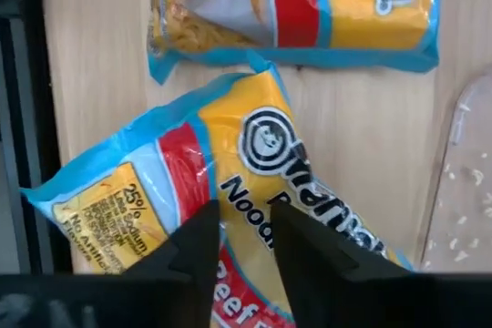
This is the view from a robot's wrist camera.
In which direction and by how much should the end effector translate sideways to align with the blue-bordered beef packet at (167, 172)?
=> 2.8 centimetres left, roughly.
